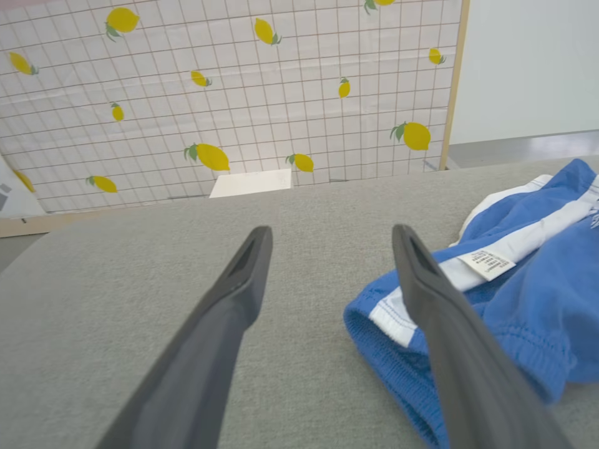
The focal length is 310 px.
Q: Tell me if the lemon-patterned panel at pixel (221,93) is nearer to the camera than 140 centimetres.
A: Yes
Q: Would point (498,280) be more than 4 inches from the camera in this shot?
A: Yes
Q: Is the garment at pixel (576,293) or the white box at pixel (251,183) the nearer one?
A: The garment
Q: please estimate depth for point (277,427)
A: Approx. 17.8 centimetres
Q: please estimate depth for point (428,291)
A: Approx. 8.9 centimetres
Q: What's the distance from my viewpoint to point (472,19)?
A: Approx. 81.6 centimetres
